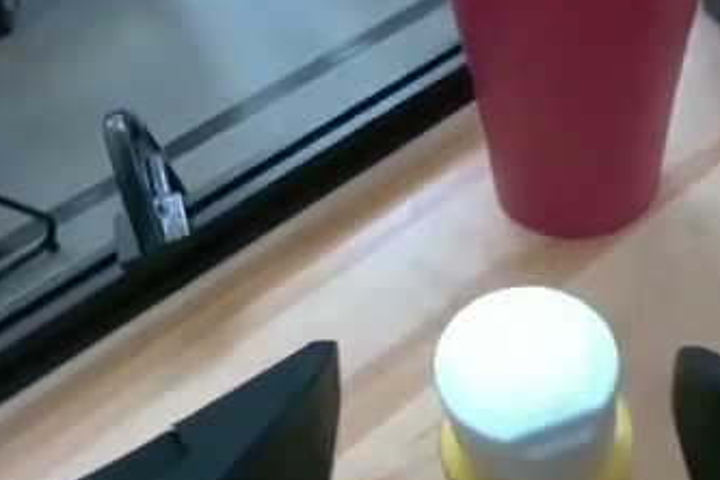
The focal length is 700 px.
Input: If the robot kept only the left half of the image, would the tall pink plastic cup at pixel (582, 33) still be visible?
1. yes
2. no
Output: 2
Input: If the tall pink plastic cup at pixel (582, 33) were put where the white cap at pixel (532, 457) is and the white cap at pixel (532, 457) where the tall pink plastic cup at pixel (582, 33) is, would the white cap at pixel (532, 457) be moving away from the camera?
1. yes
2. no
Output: 1
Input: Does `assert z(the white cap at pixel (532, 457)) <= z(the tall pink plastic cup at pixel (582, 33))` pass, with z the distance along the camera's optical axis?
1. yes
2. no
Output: 1
